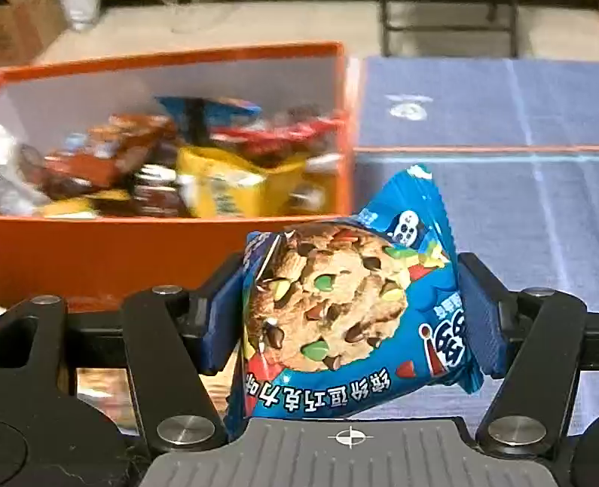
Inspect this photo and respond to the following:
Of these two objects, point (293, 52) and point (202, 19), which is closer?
point (293, 52)

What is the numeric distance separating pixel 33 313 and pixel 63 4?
1776 mm

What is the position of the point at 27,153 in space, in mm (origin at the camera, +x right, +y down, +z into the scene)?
(-203, -58, 379)

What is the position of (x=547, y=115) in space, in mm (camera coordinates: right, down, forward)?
(217, -107, 450)

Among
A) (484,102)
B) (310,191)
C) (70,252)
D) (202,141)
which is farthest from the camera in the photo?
(484,102)

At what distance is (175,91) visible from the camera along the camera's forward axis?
0.403 meters

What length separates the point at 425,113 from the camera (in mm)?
470

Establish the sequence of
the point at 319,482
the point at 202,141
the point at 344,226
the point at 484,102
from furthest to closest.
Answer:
1. the point at 484,102
2. the point at 202,141
3. the point at 344,226
4. the point at 319,482

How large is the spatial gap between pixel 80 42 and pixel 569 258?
62.52 inches

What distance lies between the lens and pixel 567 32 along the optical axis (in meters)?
1.299

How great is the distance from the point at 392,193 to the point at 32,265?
23.9cm

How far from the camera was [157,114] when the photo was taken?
1.371 feet

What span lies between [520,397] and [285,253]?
0.236 feet

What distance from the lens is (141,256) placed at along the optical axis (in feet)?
0.935

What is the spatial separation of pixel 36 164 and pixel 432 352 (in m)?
0.353

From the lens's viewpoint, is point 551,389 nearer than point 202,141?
Yes

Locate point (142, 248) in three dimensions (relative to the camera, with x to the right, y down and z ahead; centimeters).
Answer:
(-8.0, 0.4, 28.0)

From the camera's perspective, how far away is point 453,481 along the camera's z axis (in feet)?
0.179

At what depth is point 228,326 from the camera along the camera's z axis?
114 millimetres

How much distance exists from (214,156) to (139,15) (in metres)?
1.493

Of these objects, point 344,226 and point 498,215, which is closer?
point 344,226

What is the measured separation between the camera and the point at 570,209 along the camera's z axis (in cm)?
37.5

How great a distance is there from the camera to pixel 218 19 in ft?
5.026
